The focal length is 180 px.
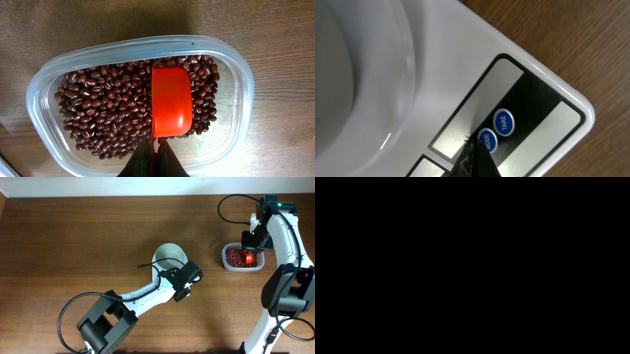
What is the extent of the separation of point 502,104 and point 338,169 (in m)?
0.10

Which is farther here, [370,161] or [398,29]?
[370,161]

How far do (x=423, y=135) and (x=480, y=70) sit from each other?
5.0cm

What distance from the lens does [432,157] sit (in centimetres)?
10.5

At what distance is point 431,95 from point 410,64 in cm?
1.9

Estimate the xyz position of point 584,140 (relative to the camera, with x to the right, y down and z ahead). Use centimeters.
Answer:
(6.7, 3.1, 10.3)

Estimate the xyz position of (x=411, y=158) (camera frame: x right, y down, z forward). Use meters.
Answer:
(-0.037, 0.042, 0.108)

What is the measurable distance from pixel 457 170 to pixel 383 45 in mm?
64

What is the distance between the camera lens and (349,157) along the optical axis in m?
0.10

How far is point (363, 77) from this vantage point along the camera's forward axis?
0.08 metres

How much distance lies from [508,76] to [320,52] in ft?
0.28

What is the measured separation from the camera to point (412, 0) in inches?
3.45

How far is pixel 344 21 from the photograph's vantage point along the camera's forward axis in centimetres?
8.0

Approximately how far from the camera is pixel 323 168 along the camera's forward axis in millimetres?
103

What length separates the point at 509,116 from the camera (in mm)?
91

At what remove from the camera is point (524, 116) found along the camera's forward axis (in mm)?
90

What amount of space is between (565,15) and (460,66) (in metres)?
0.06

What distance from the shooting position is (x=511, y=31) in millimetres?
102

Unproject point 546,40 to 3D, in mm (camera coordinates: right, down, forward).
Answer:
(42, -27, 98)
